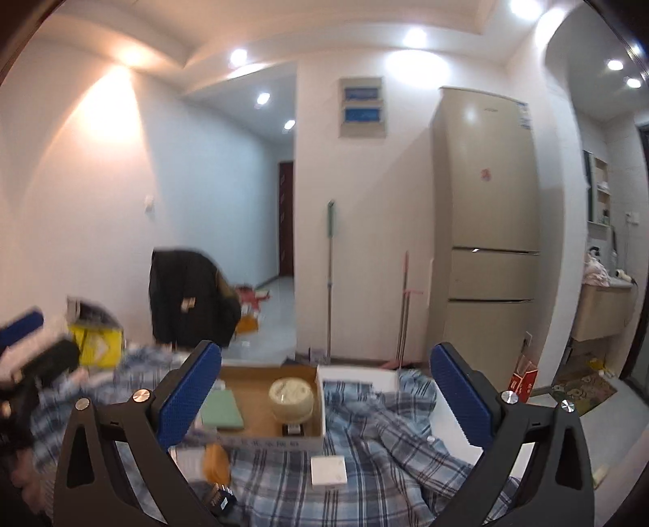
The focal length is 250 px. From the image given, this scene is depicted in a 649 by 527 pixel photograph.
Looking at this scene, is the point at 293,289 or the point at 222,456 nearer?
the point at 222,456

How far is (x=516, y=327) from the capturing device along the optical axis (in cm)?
100.3

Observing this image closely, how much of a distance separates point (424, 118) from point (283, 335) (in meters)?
2.204

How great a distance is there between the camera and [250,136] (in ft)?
10.730

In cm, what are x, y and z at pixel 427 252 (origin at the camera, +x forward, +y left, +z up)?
(152.8, -68.0, 11.8)

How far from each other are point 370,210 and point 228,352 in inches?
63.88

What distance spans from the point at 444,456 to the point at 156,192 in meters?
2.430

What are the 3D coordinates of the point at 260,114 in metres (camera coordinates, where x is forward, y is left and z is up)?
(2.706, 0.810, 2.021)

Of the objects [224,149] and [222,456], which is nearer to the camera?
[222,456]

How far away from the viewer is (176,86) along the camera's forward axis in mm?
1616

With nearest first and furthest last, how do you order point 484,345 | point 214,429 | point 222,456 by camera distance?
point 222,456
point 214,429
point 484,345

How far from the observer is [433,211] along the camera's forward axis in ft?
4.835

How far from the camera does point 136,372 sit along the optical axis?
420mm

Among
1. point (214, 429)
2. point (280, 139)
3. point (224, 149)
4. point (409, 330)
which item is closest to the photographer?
point (214, 429)

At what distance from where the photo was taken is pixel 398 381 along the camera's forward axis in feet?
1.591

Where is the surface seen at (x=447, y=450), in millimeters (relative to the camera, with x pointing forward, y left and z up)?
(274, -192, -276)

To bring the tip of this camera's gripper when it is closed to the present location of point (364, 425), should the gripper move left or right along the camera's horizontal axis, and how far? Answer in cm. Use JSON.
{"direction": "right", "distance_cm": 6.4}

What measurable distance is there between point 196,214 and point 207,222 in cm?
22.0

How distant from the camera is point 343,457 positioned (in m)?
0.269

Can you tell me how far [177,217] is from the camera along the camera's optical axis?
6.827 feet

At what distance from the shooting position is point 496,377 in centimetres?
107.1

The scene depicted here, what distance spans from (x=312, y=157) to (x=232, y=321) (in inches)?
48.15

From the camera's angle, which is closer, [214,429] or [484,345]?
[214,429]

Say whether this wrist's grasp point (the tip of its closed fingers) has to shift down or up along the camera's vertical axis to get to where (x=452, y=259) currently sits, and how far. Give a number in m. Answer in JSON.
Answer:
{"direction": "up", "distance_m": 0.089}

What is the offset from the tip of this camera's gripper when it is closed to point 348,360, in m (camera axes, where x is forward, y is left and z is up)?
(1.642, -0.186, -0.632)

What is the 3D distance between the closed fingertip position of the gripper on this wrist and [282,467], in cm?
28.2

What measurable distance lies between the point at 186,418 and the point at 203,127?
3.012m
